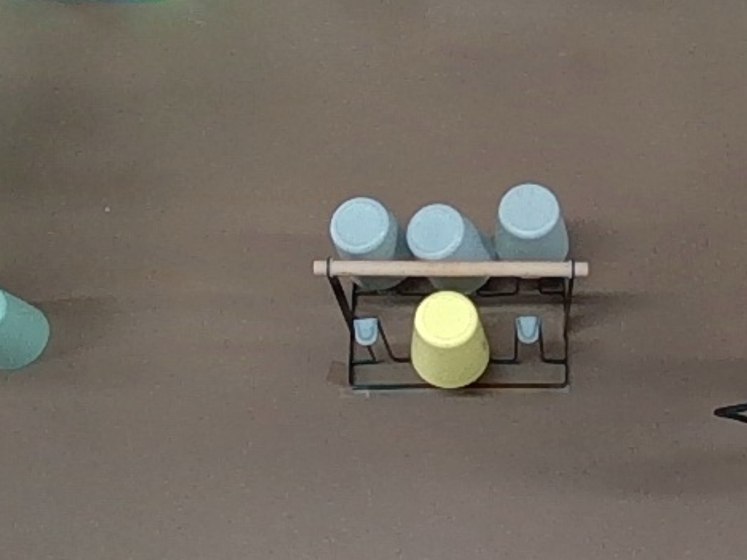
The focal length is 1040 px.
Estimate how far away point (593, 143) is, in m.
1.202
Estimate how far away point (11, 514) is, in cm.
106.4
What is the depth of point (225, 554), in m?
1.049
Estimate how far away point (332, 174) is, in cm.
119.0
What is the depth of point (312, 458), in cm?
108.4
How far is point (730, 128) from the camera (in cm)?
120.5
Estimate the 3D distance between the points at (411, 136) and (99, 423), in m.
0.472
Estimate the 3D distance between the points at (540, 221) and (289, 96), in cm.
41.7
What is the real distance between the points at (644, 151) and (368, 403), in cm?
42.9
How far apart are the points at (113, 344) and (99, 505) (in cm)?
17.5
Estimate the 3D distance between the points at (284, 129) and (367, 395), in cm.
34.0
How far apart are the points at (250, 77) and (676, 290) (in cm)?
56.0
